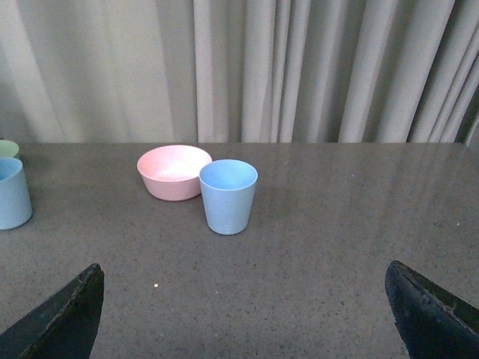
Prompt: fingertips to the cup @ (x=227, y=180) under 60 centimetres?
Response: yes

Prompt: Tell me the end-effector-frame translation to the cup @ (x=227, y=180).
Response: 0.8 centimetres right, then 15.5 centimetres down, then 35.5 centimetres forward

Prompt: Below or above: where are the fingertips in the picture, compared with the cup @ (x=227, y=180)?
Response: below

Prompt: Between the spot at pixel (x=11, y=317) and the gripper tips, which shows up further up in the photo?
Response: the gripper tips

